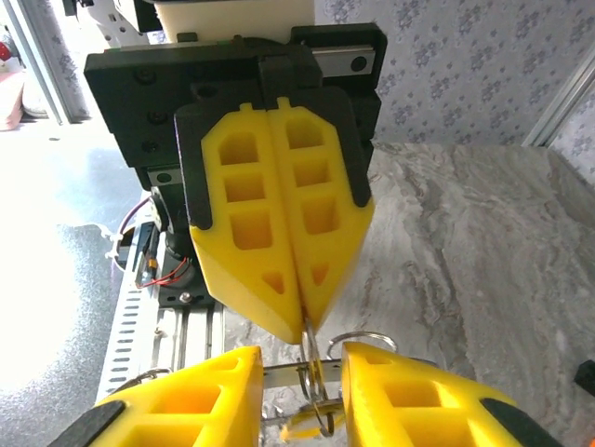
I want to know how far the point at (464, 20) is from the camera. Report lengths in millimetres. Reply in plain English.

Seen from the camera, the point at (464, 20) lies at a depth of 636 millimetres.

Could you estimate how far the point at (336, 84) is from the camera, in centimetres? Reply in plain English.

In this image, the depth of the point at (336, 84) is roughly 14.0 centimetres.

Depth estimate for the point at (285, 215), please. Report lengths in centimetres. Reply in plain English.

In this image, the depth of the point at (285, 215) is roughly 9.8 centimetres.

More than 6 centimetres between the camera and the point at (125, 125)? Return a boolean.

true

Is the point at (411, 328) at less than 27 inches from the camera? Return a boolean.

true

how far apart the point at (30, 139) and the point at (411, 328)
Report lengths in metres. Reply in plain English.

The vector from the point at (30, 139) to the point at (411, 328) has a length of 0.698 metres.

